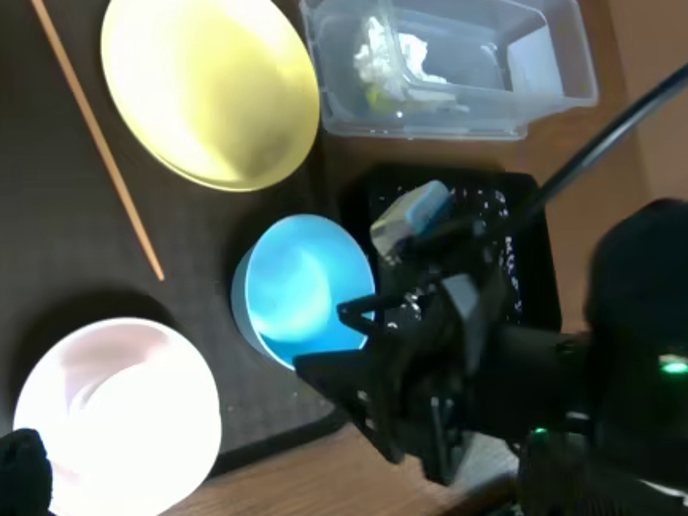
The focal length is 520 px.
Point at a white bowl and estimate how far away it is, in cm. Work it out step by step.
Pixel: (119, 402)
Edge pixels: (82, 329), (161, 511)
Span in the image = √((161 - 82)² + (511 - 329)²) = 198 px
Actual span ≈ 12.2 cm
Distance from the camera = focal length · actual span / span in the image = 520 · 12.2 / 198 = 32.0 cm
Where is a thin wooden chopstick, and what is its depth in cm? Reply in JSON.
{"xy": [129, 205], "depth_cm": 36.5}
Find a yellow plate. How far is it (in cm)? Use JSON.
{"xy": [207, 64], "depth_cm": 41.3}
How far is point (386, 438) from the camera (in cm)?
25.7
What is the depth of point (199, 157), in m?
0.399
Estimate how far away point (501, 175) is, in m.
0.588
